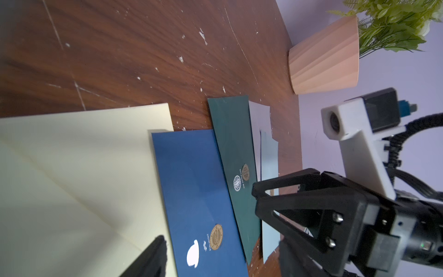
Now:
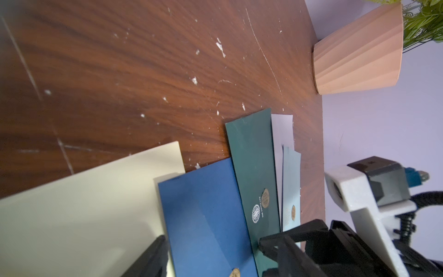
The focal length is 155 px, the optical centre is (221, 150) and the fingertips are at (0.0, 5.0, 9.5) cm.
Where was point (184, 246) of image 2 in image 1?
[174, 190]
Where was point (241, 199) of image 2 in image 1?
[222, 167]
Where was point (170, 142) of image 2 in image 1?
[161, 103]
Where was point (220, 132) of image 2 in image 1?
[203, 106]
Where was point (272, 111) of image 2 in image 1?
[250, 99]
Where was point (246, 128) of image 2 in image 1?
[226, 107]
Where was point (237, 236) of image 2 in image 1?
[220, 196]
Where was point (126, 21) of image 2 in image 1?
[126, 2]
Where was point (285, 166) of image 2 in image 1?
[263, 149]
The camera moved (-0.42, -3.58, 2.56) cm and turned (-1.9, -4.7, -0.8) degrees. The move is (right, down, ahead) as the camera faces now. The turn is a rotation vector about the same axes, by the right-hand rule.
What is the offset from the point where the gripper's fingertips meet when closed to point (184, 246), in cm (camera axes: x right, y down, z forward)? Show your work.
In image 1: (174, 190)
Lens distortion: small
Without the rotation = (174, 190) rotated by (1.9, 4.7, 0.8) degrees = (187, 183)
Parallax in y = 183 − 246 = -63 px
Pixels from centre = 183 − 150 = 33 px
Depth = (focal length × move down − pixels from centre × move ahead) ÷ parallax = (155 × (-3.58) − 33 × 2.56) ÷ (-63) = (-554.9 − 84.48) ÷ (-63) = -639.38 ÷ (-63) = 10.1 cm
Right of the camera ≈ -2.4 cm
Down from the camera ≈ 5.8 cm
From the fingertips = (right, down, depth) − fingertips = (-2.4, 5.8, 10.1) − (0.0, 5.0, 9.5) = (-2.4, 0.8, 0.6) cm
Between the fingers? maybe
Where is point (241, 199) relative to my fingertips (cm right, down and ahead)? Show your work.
In image 1: (222, 167)
Lens distortion: small
Without the rotation = (222, 167) rotated by (1.9, 4.7, 0.8) degrees = (235, 162)
Parallax in y = 162 − 199 = -37 px
Pixels from centre = 162 − 150 = 12 px
Depth = (focal length × move down − pixels from centre × move ahead) ÷ parallax = (155 × (-3.58) − 12 × 2.56) ÷ (-37) = (-554.9 − 30.72) ÷ (-37) = -585.62 ÷ (-37) = 15.8 cm
Right of the camera ≈ 2.0 cm
Down from the camera ≈ 4.7 cm
From the fingertips = (right, down, depth) − fingertips = (2.0, 4.7, 15.8) − (0.0, 5.0, 9.5) = (2.0, -0.3, 6.3) cm
Between the fingers? no
